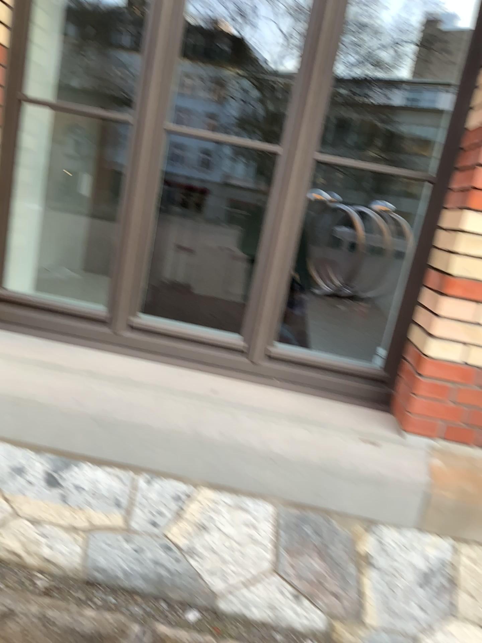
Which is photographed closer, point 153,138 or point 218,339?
point 153,138

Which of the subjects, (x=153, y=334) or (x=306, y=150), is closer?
(x=306, y=150)

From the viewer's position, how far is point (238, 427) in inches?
74.6

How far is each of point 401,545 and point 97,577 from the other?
1133mm

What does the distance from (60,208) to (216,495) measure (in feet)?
10.9

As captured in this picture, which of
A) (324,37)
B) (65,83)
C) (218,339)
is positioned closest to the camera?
(324,37)

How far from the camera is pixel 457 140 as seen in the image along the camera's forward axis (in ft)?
6.19

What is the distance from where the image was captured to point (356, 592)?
1.95 metres

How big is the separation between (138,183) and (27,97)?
0.57 meters

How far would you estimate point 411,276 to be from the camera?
2.03 meters

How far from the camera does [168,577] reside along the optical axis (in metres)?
2.02

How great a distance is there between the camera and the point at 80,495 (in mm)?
1962

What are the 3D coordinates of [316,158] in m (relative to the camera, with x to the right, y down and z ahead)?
(0.30, -0.61, 2.06)

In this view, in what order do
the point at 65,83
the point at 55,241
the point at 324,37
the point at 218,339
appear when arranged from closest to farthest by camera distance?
the point at 324,37 < the point at 218,339 < the point at 65,83 < the point at 55,241

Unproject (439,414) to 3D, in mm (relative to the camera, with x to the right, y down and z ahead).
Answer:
(702, 352, 1878)

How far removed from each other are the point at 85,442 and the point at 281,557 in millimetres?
829

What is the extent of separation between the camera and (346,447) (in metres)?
1.88

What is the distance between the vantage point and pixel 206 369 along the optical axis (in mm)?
2104

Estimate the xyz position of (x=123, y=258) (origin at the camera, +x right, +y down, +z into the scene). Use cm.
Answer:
(-46, -22, 209)

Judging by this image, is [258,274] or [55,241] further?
[55,241]

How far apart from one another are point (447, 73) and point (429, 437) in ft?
4.34

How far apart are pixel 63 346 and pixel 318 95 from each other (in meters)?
1.35

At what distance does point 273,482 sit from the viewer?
188cm
